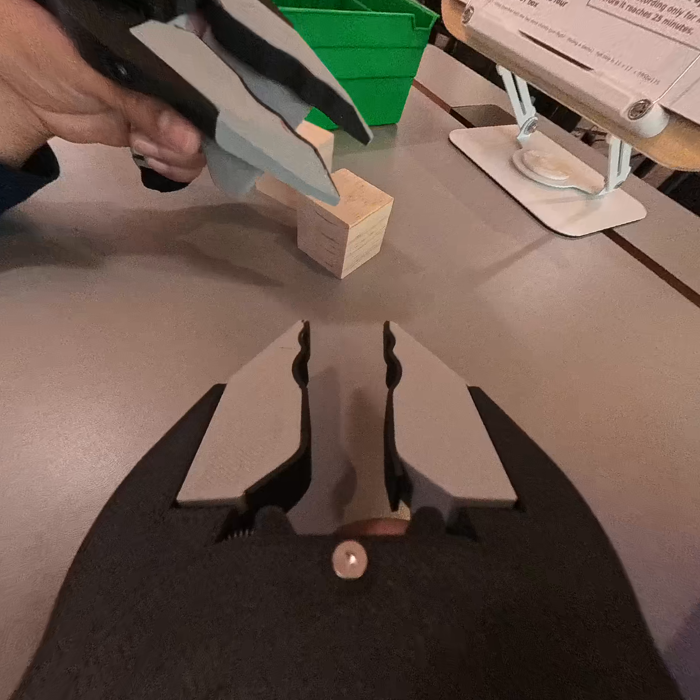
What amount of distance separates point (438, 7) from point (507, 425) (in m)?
3.329

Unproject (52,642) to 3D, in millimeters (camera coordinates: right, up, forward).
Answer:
(-43, -43, 43)

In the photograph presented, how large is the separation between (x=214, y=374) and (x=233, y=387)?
10.6 centimetres

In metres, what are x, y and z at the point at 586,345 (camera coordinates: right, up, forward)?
(0.190, 0.004, 0.244)

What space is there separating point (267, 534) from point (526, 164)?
475mm

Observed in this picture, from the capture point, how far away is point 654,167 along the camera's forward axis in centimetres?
201.9

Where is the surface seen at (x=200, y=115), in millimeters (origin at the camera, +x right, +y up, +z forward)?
(-65, 102, 131)

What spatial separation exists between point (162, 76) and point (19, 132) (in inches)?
4.99

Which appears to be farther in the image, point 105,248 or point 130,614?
point 105,248

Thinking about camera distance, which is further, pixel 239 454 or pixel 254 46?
pixel 254 46

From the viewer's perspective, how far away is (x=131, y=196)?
26.0 cm

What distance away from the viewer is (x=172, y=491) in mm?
63

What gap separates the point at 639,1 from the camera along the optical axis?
218mm

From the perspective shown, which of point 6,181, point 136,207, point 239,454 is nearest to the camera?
point 239,454

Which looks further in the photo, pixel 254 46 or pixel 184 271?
pixel 184 271

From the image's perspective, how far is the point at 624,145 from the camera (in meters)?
0.291

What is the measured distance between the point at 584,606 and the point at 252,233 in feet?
0.916

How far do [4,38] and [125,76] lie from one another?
74mm

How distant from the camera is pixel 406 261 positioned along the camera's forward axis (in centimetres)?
26.6

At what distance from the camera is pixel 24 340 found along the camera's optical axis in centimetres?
18.0

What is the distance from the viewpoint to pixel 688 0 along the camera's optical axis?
0.202 metres

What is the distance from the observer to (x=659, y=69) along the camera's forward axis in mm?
212

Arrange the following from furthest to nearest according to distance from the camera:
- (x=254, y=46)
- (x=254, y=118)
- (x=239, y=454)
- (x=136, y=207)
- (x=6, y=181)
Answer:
1. (x=136, y=207)
2. (x=6, y=181)
3. (x=254, y=46)
4. (x=254, y=118)
5. (x=239, y=454)
